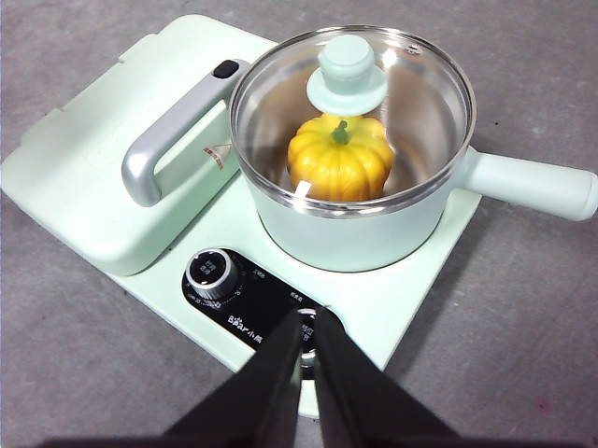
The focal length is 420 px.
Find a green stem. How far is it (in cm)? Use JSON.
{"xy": [339, 134], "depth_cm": 30.9}
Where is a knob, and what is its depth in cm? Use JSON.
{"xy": [210, 273], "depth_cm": 29.8}
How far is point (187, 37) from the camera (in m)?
0.423
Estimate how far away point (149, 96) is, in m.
0.380
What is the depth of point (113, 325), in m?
0.366
